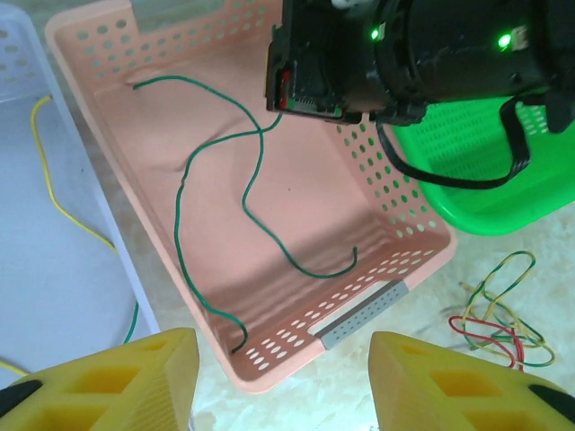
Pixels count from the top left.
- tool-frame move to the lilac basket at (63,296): left: 0.178 m, down: 0.108 m, forward: 0.155 m
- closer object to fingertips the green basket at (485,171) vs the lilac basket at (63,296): the lilac basket
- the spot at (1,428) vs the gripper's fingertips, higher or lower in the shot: lower
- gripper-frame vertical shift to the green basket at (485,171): down: 0.058 m
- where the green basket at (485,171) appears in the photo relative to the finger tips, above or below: above
